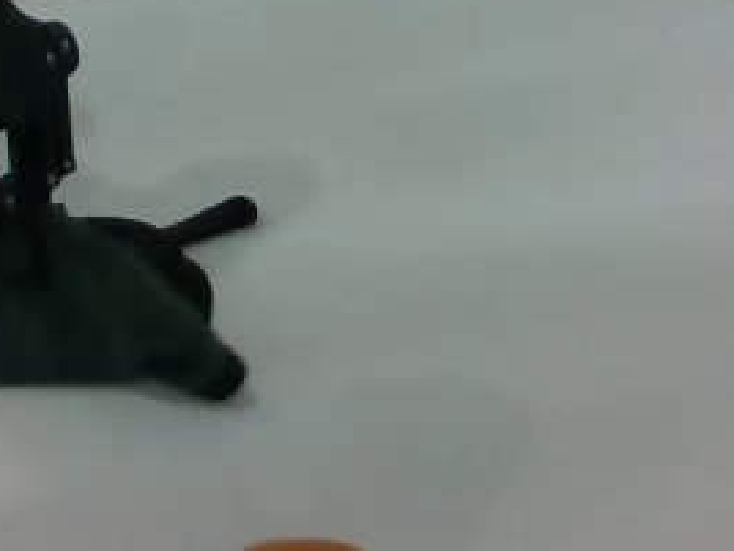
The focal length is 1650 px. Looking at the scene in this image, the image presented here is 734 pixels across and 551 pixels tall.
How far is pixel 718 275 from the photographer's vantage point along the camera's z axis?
22.91 inches

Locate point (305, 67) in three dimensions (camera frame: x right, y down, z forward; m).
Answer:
(-0.026, -0.090, 0.710)

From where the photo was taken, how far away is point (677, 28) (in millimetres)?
766

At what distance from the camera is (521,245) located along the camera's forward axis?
593mm

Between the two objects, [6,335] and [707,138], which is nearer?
[6,335]

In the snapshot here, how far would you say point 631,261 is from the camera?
58.6cm

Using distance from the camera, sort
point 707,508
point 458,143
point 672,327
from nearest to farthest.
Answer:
point 707,508, point 672,327, point 458,143

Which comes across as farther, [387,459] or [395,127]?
[395,127]

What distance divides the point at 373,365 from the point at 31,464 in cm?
11.2

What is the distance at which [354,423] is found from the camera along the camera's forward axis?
497mm

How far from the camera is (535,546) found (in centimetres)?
45.5

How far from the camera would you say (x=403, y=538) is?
455 mm

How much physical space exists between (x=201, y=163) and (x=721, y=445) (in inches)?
9.19

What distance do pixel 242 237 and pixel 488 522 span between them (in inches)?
6.59

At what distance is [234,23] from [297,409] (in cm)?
29.2

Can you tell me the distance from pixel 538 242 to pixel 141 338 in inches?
6.50

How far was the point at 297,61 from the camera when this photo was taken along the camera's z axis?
0.71 meters

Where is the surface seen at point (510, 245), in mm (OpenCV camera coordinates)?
(51, -11, 593)

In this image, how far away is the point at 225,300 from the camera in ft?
1.81

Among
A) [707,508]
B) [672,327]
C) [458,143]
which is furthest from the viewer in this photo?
[458,143]

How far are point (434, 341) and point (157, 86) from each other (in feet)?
0.69

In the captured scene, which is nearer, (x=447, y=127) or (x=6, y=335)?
(x=6, y=335)

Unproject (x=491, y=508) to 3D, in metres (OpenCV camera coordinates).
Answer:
(0.034, 0.064, 0.467)
